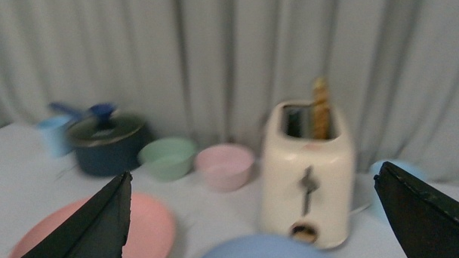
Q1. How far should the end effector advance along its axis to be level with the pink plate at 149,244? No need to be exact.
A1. 221 mm

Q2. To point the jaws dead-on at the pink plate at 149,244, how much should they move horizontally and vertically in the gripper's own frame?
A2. 116 mm left; 356 mm down

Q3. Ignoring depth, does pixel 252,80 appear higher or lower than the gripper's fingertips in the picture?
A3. higher

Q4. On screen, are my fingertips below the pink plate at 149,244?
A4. no

